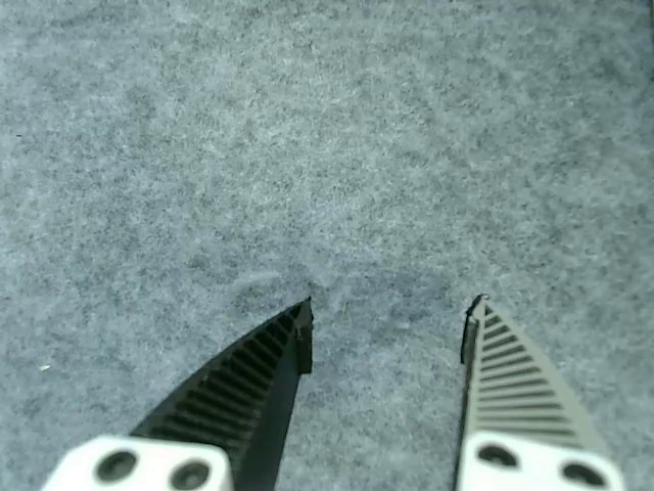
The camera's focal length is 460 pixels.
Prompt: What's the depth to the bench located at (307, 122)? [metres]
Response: Approx. 0.146 m.

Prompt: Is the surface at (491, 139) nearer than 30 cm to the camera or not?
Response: Yes.

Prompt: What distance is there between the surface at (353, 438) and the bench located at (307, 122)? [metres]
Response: Approx. 0.096 m.

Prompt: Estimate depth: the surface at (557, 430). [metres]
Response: Approx. 0.078 m.

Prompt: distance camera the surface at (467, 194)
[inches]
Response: Approx. 5.4 in.

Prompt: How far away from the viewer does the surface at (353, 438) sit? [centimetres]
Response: Approx. 13.3 cm.

